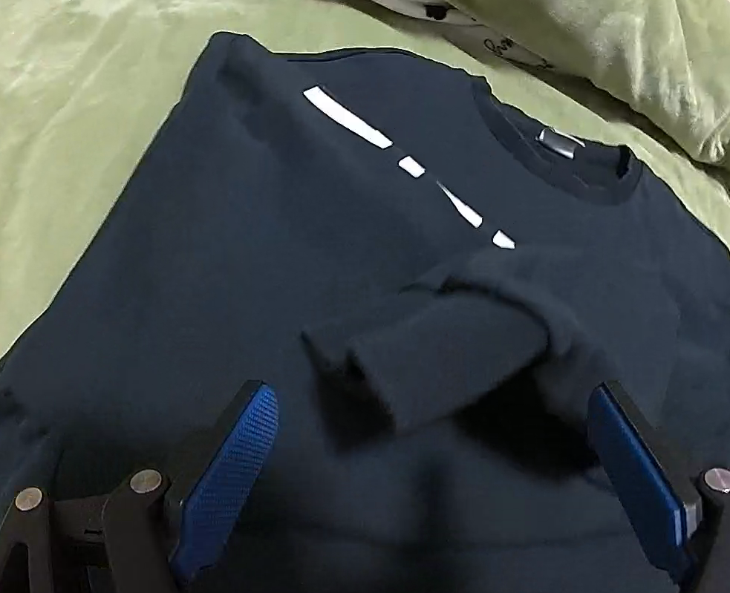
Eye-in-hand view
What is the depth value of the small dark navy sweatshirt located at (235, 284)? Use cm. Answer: 19.4
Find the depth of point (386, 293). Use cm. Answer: 21.7
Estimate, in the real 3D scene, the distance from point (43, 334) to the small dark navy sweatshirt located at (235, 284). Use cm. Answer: 8.8
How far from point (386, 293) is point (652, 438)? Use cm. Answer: 15.0
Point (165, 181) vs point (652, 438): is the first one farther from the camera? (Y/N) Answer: Y
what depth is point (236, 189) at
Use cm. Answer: 21.6
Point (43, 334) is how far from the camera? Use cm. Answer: 14.8
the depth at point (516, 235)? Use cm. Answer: 26.9
